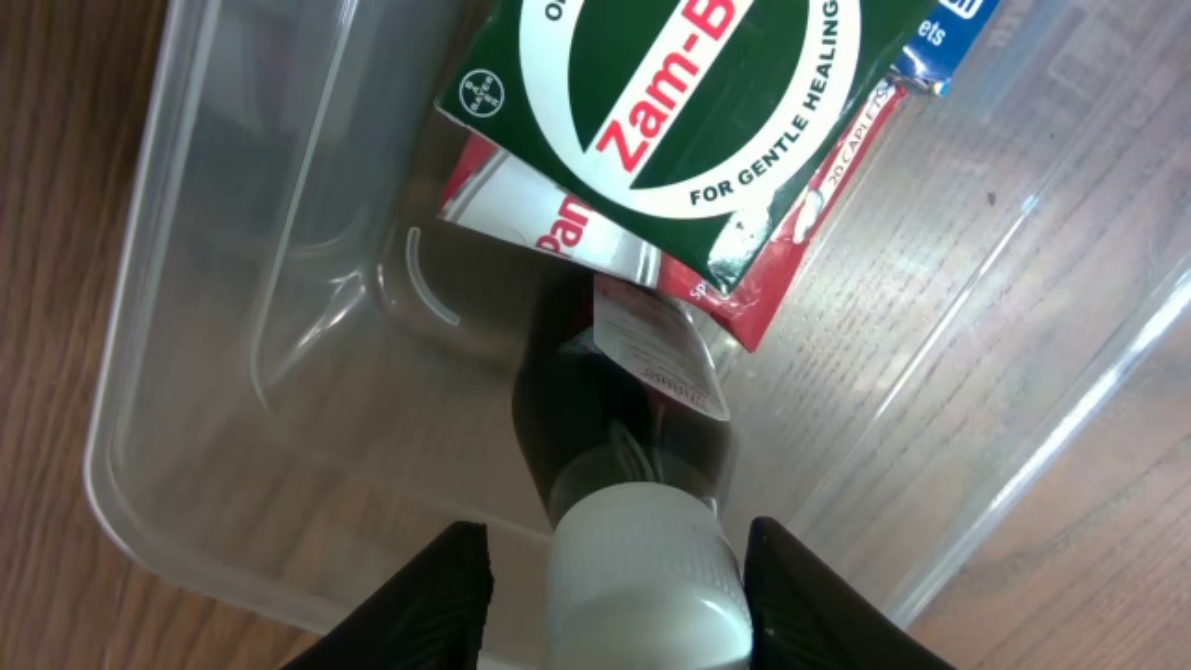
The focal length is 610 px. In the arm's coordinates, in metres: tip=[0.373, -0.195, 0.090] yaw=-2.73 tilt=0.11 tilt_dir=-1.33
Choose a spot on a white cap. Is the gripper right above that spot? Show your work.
White cap: at (646, 607)
Going straight down, the gripper lands at: (595, 549)
Offset right in the picture ≈ 0.005 m
Offset up in the picture ≈ 0.007 m (measured in the arm's xy plane; from this camera angle, the point appears below the landing spot)
Picture right, in the arm's axes = (cos(yaw), sin(yaw)) = (cos(-2.73), sin(-2.73)) = (-0.916, -0.400)
Picture up, in the arm's axes = (-sin(yaw), cos(yaw)) = (0.400, -0.916)
Move = offset right * picture right + offset up * picture up = 0.005 * (-0.916, -0.400) + 0.007 * (0.400, -0.916) = (-0.002, -0.008) m
Goal = tip + move = (0.373, -0.195) + (-0.002, -0.008) = (0.371, -0.203) m
Distance to move = sqrt((-0.002)^2 + (-0.008)^2) = 0.008 m
Lined up (within 0.02 m)? 0.008 < 0.02, so yes
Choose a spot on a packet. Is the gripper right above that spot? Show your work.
Packet: at (672, 103)
Going straight down, the gripper lands at: (595, 549)
Offset right in the picture ≈ 0.013 m
Offset up in the picture ≈ 0.066 m
Picture right, in the arm's axes = (cos(yaw), sin(yaw)) = (cos(-2.73), sin(-2.73)) = (-0.916, -0.400)
Picture up, in the arm's axes = (-sin(yaw), cos(yaw)) = (0.400, -0.916)
Move = offset right * picture right + offset up * picture up = 0.013 * (-0.916, -0.400) + 0.066 * (0.400, -0.916) = (0.014, -0.066) m
Goal = tip + move = (0.373, -0.195) + (0.014, -0.066) = (0.387, -0.261) m
Distance to move = sqrt(0.014^2 + (-0.066)^2) = 0.067 m
Lined up (within 0.02 m)? 0.067 >= 0.02, so no
